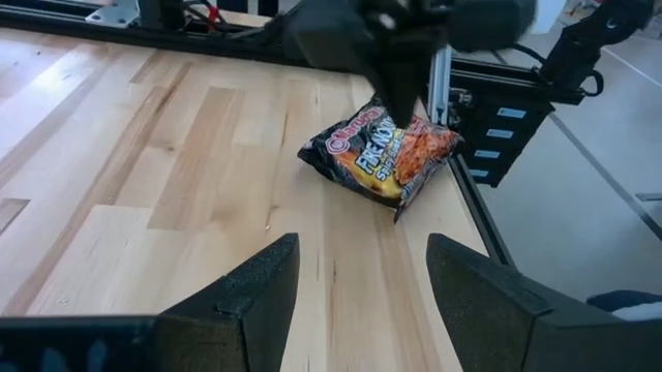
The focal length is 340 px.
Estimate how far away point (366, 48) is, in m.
0.193
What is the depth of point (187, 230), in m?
0.250
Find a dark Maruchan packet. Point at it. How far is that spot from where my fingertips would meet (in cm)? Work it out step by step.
Where the fingertips would meet: at (364, 247), depth ~ 11.0 cm
Dark Maruchan packet: at (380, 158), depth ~ 30.2 cm
Forward = object depth - fingertip depth = 30.2 - 11.0 = 19.2 cm
Right of the fingertips ~ 3.2 cm
Down from the fingertips ~ -4.6 cm
Total distance = sqrt(forward**2 + right**2 + down**2) = sqrt(19.2**2 + 3.2**2 + (-4.6)**2) = 20.0 cm
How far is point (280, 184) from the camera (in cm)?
30.0
